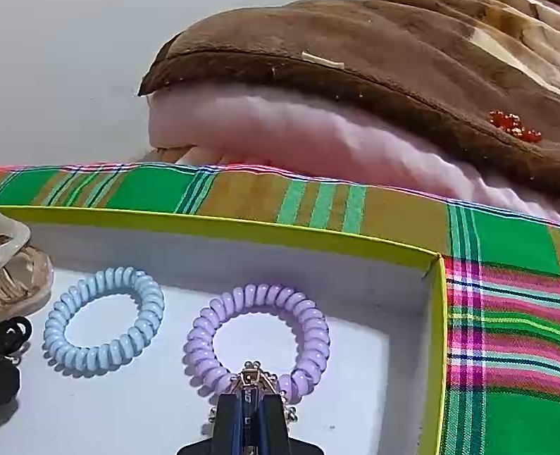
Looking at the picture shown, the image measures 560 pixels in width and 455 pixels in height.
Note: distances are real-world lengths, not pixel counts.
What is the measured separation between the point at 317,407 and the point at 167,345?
0.208 ft

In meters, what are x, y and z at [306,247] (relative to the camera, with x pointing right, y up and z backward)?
(0.010, -0.007, -0.160)

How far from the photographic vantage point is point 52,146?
3.085ft

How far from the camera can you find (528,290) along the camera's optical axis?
6.59 inches

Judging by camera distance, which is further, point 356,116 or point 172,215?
point 356,116

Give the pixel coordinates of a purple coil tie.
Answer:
(203,341)

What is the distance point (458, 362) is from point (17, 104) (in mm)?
1007

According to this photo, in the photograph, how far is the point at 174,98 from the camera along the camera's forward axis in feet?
1.41

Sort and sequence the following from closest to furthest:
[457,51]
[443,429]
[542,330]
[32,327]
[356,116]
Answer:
1. [443,429]
2. [542,330]
3. [32,327]
4. [356,116]
5. [457,51]

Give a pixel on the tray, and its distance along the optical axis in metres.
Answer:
(435, 391), 0.108 metres

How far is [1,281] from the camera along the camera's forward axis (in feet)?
0.54

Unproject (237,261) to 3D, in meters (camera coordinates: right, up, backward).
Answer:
(-0.017, -0.013, -0.172)

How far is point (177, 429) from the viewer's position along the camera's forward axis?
13.2cm

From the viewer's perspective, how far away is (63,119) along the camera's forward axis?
94.0cm

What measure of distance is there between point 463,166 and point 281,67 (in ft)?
0.56

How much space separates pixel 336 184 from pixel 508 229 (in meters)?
0.09

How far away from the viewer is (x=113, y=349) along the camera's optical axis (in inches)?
5.97

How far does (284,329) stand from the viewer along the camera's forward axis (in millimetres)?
161

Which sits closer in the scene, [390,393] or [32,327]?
[390,393]
